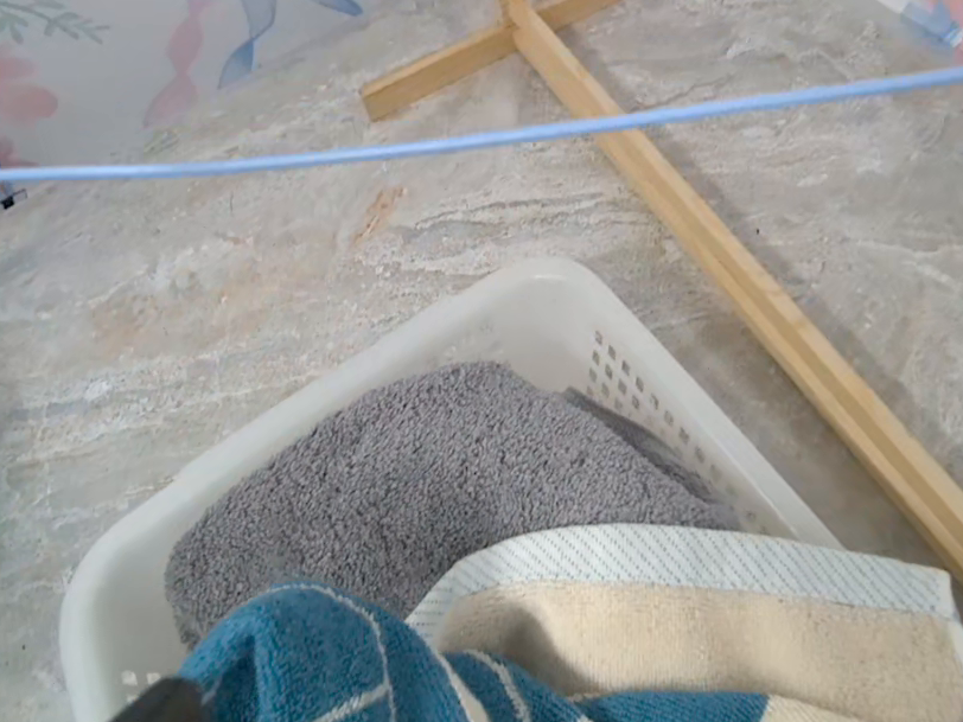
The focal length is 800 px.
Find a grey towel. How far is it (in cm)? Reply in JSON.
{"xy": [460, 460], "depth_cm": 28.5}
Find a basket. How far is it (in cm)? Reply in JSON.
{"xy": [540, 317], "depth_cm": 39.5}
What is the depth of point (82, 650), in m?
0.308
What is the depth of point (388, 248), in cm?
54.5
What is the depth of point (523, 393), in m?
0.320
